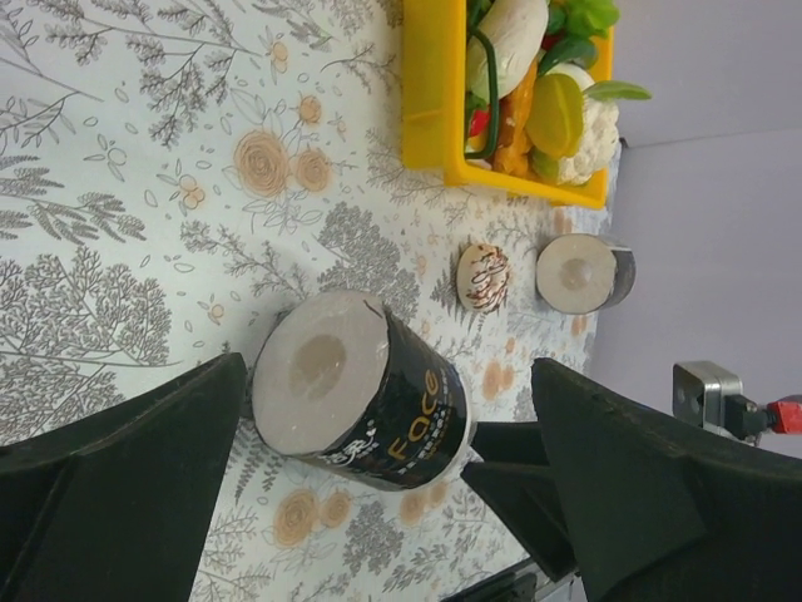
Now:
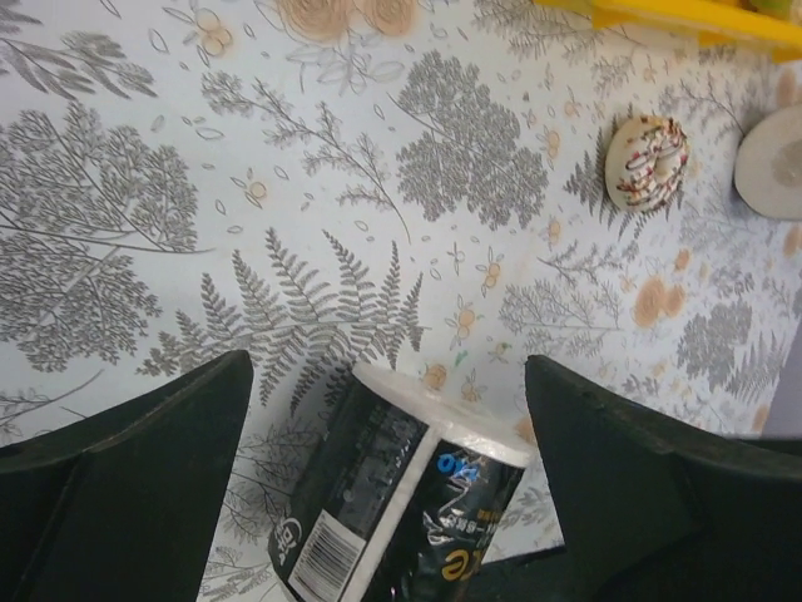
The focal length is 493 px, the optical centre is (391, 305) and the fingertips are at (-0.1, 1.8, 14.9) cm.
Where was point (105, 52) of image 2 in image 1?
[111, 207]
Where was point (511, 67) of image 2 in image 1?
[393, 211]
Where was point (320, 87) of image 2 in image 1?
[265, 229]
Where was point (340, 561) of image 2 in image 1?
out of view
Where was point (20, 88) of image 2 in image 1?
[40, 237]
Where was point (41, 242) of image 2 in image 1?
[40, 365]
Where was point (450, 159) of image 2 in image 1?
[354, 280]
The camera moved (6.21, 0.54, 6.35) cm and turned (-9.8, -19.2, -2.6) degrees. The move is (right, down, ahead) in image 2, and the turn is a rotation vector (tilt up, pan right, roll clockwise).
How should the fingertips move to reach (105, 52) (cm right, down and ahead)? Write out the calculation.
Same point in image 1: (111, 207)
Lens distortion: small
Corrected for the turn = (111, 207) rotated by (9.8, 19.2, 2.6) degrees = (299, 124)
Shift in x = 299 − 105 = 194 px
Pixels from centre = 299 − 391 = -92 px
Depth = (focal length × move right − pixels from centre × move ahead) ÷ shift = (493 × 6.21 − (-92) × 6.35) ÷ 194 = (3061.53 − (-584.2)) ÷ 194 = 3645.73 ÷ 194 = 18.8 cm
Right of the camera ≈ -11.1 cm
Down from the camera ≈ -9.8 cm
Offset = (right, down, depth) − fingertips = (-11.1, -9.8, 18.8) − (-0.1, 1.8, 14.9) = (-11.0, -11.6, 3.9) cm
If I closed now, would that point be between the fingertips? no
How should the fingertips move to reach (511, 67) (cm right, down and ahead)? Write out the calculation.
Same point in image 1: (393, 211)
Lens distortion: small
Corrected for the turn = (393, 211) rotated by (9.8, 19.2, 2.6) degrees = (577, 114)
Shift in x = 577 − 511 = 66 px
Pixels from centre = 577 − 391 = 186 px
Depth = (focal length × move right − pixels from centre × move ahead) ÷ shift = (493 × 6.21 − 186 × 6.35) ÷ 66 = (3061.53 − 1181.1) ÷ 66 = 1880.43 ÷ 66 = 28.5 cm
Right of the camera ≈ 7.0 cm
Down from the camera ≈ -13.9 cm
Offset = (right, down, depth) − fingertips = (7.0, -13.9, 28.5) − (-0.1, 1.8, 14.9) = (7.1, -15.7, 13.6) cm
If I closed now, would that point be between the fingertips? no
